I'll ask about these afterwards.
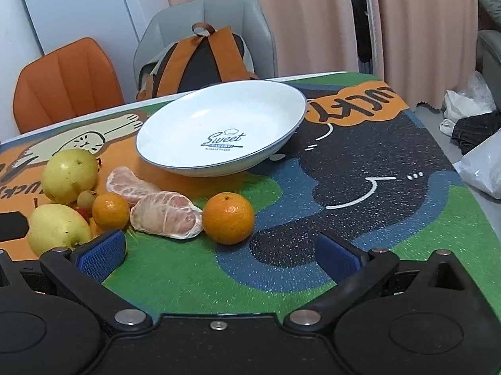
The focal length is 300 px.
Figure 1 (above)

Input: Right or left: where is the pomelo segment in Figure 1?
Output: left
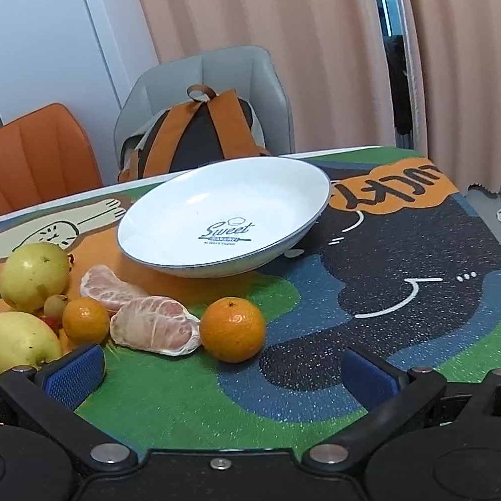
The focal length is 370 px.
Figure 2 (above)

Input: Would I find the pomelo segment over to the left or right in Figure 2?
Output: left
